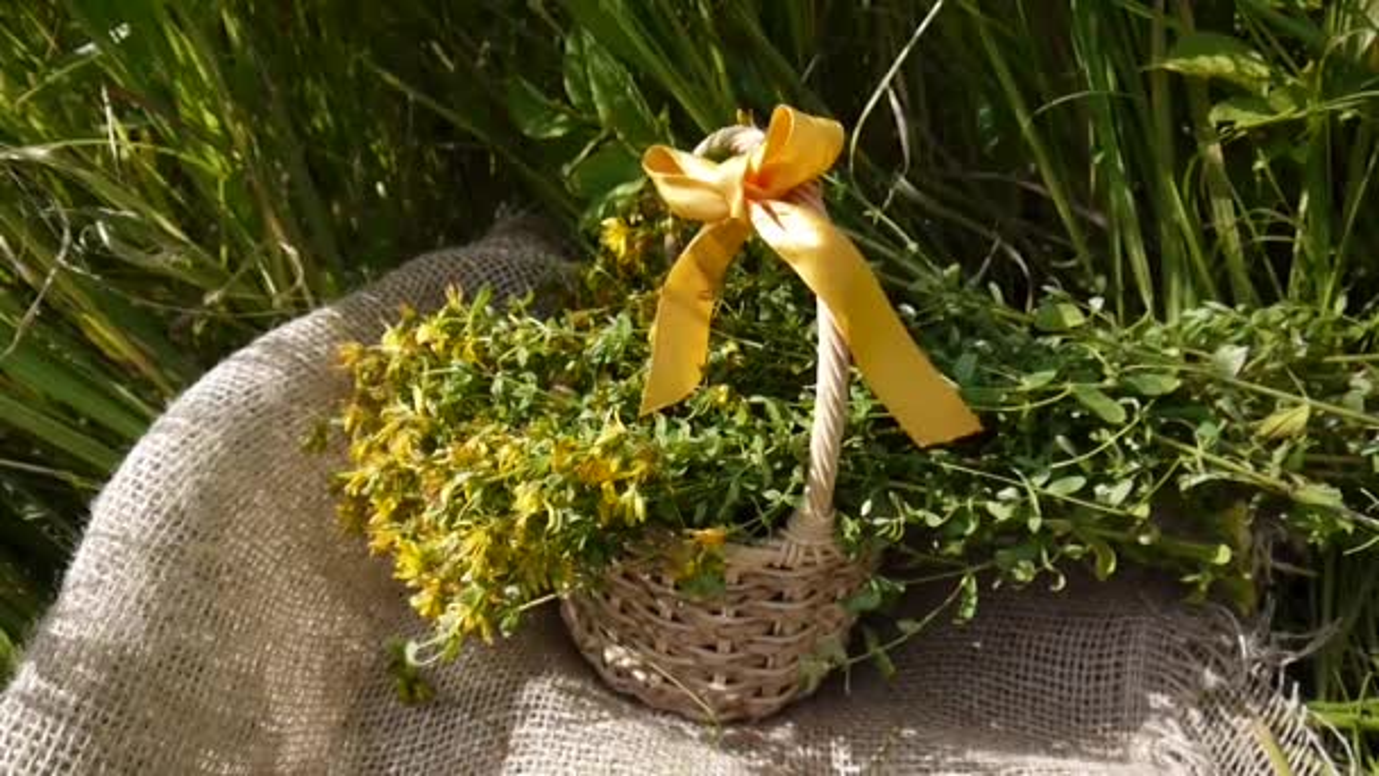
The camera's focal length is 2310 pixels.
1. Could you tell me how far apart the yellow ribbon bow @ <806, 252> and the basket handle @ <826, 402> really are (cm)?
Taking depth into account, the yellow ribbon bow @ <806, 252> and the basket handle @ <826, 402> are 6.9 centimeters apart.
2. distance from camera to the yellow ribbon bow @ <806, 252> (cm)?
The estimated depth of the yellow ribbon bow @ <806, 252> from the camera is 105.4 centimeters.
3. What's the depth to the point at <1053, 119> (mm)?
The z-distance from the camera to the point at <1053, 119> is 1279 millimeters.
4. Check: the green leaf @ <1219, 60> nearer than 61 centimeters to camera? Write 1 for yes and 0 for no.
0
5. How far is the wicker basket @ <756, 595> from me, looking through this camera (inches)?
Relative to the camera, the wicker basket @ <756, 595> sits at a depth of 44.8 inches.
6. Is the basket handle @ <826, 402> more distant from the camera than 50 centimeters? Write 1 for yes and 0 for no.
1
